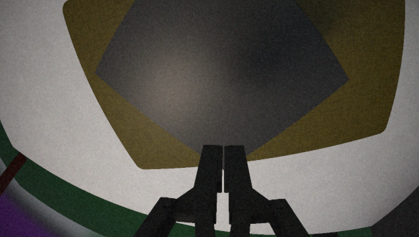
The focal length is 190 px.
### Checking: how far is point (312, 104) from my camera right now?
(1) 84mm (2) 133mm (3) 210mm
2

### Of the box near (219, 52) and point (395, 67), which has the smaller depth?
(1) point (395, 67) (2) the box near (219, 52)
2

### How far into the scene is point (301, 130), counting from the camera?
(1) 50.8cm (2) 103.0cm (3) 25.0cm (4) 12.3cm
3

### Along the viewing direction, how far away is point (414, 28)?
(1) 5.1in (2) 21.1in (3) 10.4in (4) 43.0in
1

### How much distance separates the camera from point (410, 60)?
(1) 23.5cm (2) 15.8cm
2

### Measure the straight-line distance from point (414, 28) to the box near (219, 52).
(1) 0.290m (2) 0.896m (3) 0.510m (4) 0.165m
1

